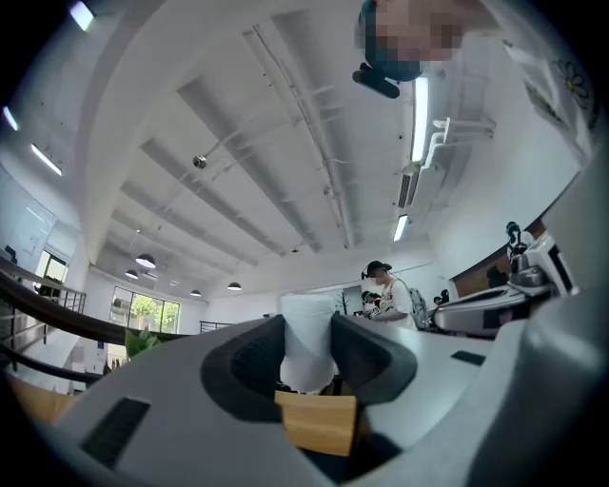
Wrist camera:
[INFO] depth to point 381,195: 298 cm
[INFO] farther one between point 324,207 and point 279,291: point 279,291
[INFO] sensor-to-point 424,144 distance: 138 cm
[INFO] depth to point 248,146: 203 cm
[INFO] point 266,236 distance from lens: 456 cm
[INFO] point 325,214 z distance from camera: 372 cm
